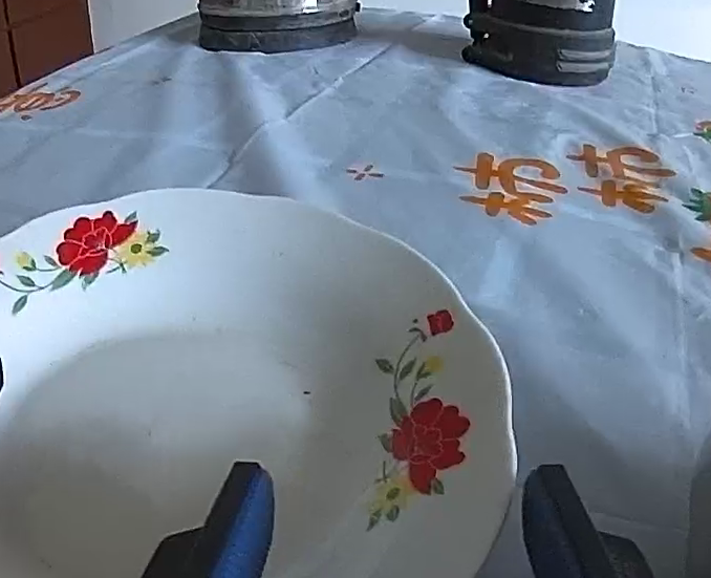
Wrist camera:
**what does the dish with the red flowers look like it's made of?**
Glazed ceramic or porcelain

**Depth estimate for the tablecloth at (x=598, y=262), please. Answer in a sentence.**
Along the camera's viewing axis, the tablecloth at (x=598, y=262) is 0.277m out.

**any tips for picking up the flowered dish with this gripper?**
Pinch the rim gently with one finger on each side, and keep it level as you lift.

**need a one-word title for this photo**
Tableware

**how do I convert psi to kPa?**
Multiply the psi value by about 6.895 to get kPa.

